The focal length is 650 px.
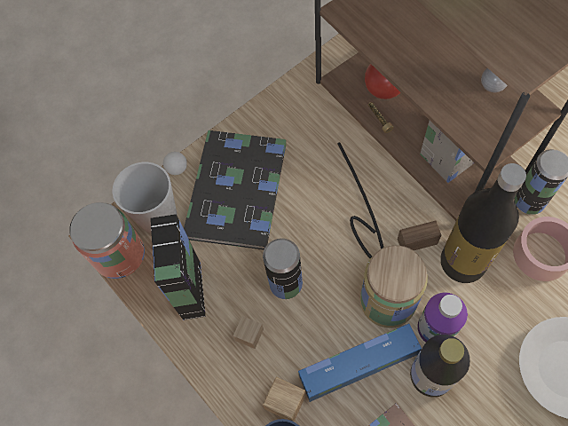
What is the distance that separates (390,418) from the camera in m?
0.910

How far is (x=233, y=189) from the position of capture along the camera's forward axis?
43.18 inches

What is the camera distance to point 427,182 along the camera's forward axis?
3.579ft

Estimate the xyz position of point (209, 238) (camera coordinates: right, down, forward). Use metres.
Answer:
(-0.121, 0.041, 1.062)

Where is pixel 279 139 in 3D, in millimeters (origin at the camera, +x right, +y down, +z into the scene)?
(-8, -128, 1132)

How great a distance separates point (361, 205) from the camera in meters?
1.089

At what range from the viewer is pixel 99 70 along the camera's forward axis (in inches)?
79.14

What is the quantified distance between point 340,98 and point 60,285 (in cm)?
97.0

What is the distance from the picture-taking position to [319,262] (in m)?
1.051

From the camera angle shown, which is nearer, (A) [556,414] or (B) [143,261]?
(A) [556,414]

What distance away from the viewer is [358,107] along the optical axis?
116.0cm

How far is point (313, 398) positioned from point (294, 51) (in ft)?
4.300

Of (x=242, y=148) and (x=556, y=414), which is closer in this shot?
(x=556, y=414)

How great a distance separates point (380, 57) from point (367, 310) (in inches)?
15.16

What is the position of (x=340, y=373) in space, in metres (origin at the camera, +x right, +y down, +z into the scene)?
(0.082, 0.233, 0.934)

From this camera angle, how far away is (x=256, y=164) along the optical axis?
111.4 cm

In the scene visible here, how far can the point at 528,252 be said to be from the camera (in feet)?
3.239

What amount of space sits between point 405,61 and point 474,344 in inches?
17.57

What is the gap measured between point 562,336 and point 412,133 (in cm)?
41.8

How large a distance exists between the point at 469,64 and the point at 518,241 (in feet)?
0.953
